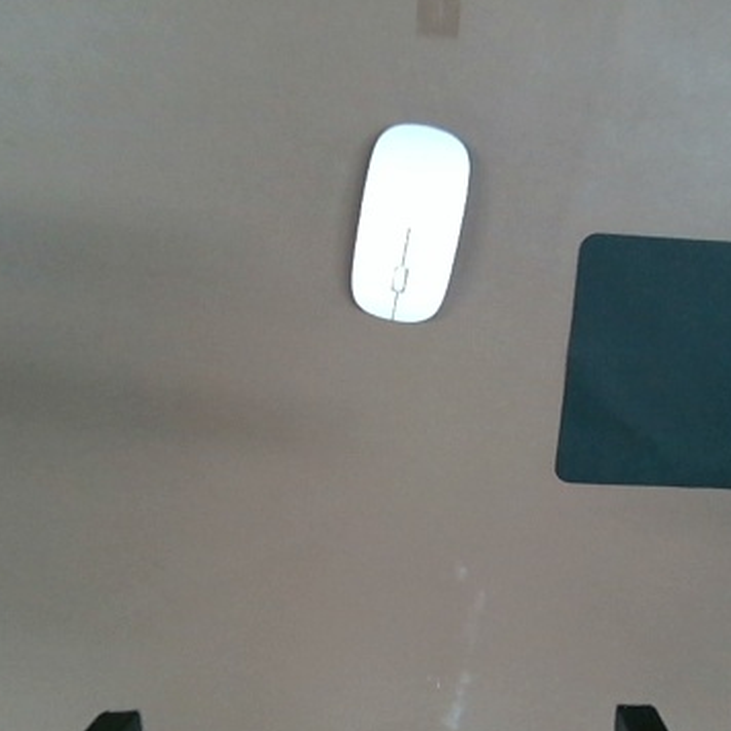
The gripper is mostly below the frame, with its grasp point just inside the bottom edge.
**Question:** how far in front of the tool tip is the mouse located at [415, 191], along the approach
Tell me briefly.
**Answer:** 306 millimetres forward.

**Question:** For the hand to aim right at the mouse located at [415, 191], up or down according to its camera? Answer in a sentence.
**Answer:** I'd say up.

